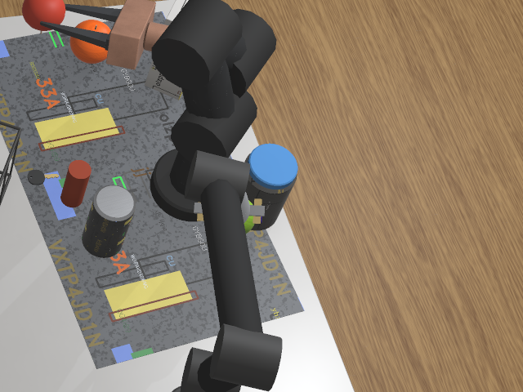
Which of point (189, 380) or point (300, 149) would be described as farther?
point (300, 149)

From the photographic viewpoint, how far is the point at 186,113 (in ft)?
7.92

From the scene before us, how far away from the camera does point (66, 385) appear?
7.752 ft

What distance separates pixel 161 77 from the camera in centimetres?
267.0

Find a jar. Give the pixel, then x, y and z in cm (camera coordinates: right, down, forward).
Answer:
(270,180), at (1.5, -2.5, 248.7)

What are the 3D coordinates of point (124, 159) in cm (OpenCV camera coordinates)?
(-22.8, -6.0, 260.9)

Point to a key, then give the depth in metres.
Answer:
(39,177), 2.544 metres

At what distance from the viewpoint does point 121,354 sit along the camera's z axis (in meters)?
2.41

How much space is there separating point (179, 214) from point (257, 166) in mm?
161

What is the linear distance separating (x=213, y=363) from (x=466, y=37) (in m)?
2.28

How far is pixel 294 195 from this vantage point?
12.136ft

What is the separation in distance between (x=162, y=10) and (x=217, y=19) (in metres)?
0.52

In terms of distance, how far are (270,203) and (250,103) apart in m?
0.18

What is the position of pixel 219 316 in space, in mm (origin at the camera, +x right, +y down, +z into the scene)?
(-55, 157, 2043)

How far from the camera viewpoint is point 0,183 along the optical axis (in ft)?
7.75

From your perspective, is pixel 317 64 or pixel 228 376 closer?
pixel 228 376

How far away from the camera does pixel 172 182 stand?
2558 mm

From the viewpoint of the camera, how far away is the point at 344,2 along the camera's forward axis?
4.07 m

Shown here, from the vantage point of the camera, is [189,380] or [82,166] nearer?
[189,380]
